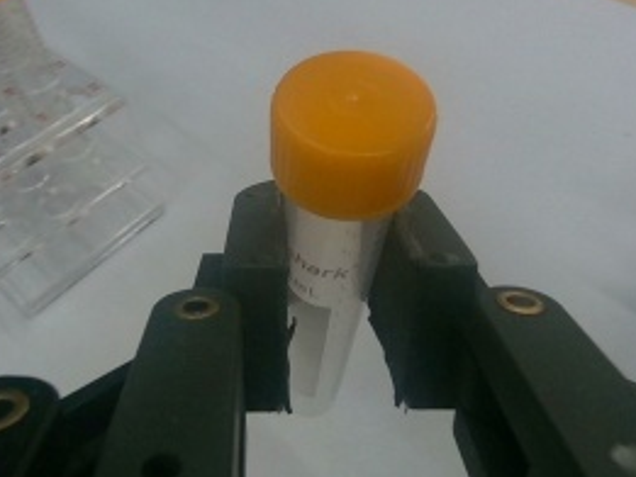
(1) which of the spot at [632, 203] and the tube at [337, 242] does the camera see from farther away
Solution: spot at [632, 203]
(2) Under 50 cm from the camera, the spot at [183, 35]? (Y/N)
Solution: Y
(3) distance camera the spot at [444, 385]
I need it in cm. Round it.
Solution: 8
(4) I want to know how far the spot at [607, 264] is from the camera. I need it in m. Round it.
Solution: 0.24
